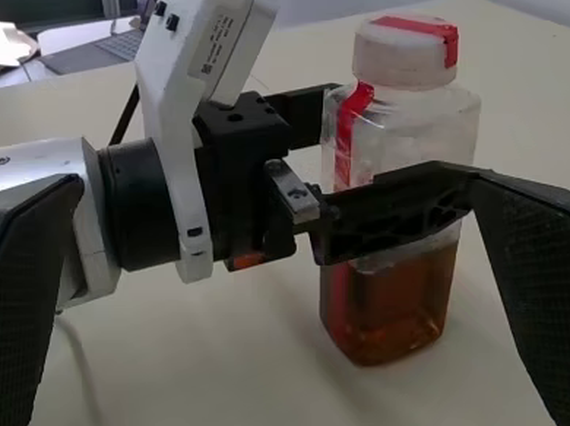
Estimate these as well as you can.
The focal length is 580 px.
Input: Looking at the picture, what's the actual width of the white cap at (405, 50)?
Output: 3.9 cm
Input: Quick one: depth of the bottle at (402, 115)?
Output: 22.6 cm
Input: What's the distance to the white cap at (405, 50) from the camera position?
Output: 22.1 cm
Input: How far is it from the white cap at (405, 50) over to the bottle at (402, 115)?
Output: 2.6 cm
